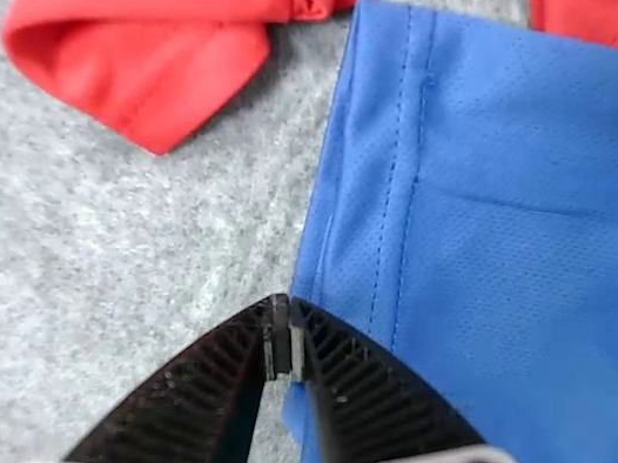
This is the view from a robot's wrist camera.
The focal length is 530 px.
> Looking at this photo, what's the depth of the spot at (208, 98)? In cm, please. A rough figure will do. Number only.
12
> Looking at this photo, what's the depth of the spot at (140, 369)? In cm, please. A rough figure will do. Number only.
14
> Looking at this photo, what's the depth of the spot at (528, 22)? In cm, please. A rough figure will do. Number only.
13
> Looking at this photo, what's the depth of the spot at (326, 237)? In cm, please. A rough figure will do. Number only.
13
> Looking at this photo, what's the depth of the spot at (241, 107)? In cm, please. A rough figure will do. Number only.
13
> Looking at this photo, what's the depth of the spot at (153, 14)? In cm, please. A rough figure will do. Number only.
10
